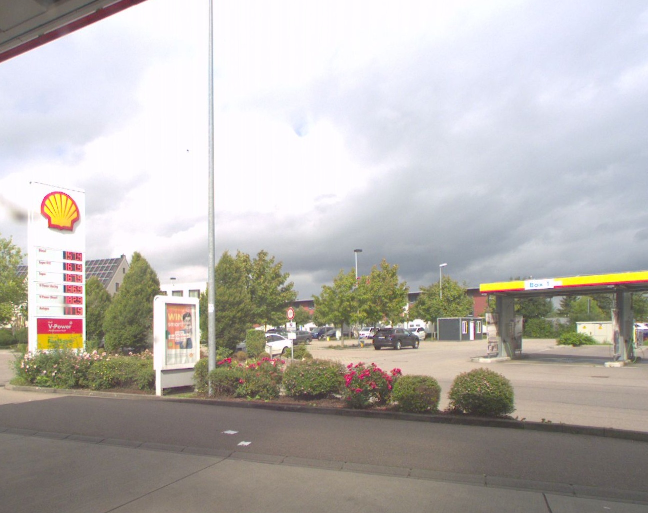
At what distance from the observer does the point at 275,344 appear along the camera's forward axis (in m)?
29.4

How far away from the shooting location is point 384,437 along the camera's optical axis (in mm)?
7051

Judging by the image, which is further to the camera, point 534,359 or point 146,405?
point 534,359

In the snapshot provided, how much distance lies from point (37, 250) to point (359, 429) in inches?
537

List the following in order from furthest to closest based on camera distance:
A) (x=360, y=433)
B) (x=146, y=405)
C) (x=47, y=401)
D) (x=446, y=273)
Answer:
(x=446, y=273) → (x=47, y=401) → (x=146, y=405) → (x=360, y=433)

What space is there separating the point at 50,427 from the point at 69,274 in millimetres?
10615

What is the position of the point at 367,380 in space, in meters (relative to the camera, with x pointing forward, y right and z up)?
(9.40, 0.80, -2.36)

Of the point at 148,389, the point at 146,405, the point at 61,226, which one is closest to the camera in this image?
the point at 146,405

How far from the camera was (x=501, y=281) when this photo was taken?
25.4 metres

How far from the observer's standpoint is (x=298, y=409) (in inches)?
377

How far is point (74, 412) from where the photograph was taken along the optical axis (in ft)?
29.8

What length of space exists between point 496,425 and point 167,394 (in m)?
8.34

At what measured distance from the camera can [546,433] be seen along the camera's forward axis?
25.0 feet

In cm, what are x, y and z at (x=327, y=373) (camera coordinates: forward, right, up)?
(1024, 4, -243)

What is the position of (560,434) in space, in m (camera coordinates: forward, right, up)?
(7.53, 3.37, -2.58)

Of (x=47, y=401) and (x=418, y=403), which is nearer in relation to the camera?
(x=418, y=403)

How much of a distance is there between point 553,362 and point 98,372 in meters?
20.3

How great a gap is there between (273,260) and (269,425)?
25665 mm

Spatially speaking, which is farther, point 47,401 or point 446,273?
point 446,273

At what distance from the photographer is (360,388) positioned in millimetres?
9381

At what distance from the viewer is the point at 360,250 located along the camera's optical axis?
142ft

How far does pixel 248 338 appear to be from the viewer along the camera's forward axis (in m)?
25.7

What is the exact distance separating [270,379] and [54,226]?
35.9ft
